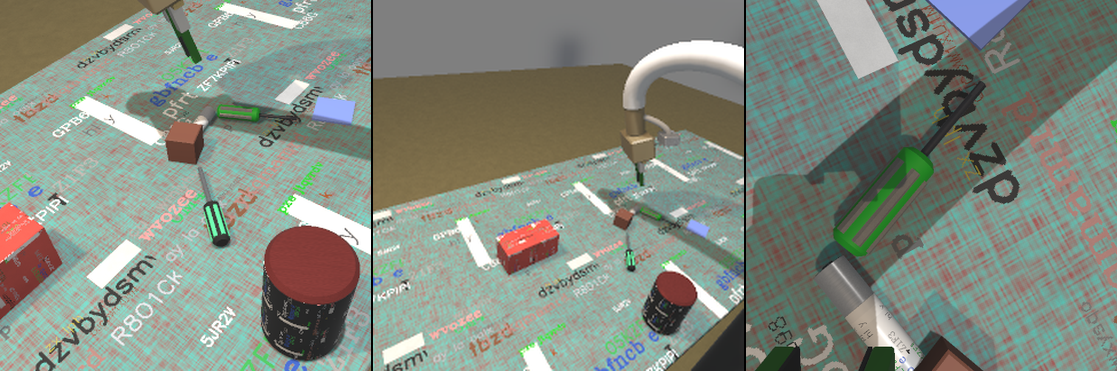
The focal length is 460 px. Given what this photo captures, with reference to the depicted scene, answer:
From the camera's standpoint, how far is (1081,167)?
0.851 ft

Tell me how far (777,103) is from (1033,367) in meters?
0.20

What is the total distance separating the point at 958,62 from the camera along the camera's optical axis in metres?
0.27

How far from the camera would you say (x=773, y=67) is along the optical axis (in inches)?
10.16

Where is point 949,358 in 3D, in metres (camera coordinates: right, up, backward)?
(0.008, -0.075, -0.201)

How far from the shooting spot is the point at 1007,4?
0.27m

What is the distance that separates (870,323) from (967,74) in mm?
146

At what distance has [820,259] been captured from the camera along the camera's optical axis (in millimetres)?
243

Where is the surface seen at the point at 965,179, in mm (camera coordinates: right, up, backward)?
(19, 3, -254)

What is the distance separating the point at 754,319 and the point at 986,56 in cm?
18.9

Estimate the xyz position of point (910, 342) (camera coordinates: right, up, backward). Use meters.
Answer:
(-0.010, -0.077, -0.226)

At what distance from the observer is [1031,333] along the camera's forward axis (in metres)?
0.24

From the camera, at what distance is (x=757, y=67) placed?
0.26 m

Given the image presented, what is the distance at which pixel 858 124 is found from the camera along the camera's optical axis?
0.26 meters

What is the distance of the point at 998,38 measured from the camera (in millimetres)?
269

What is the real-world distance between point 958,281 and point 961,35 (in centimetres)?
14.1
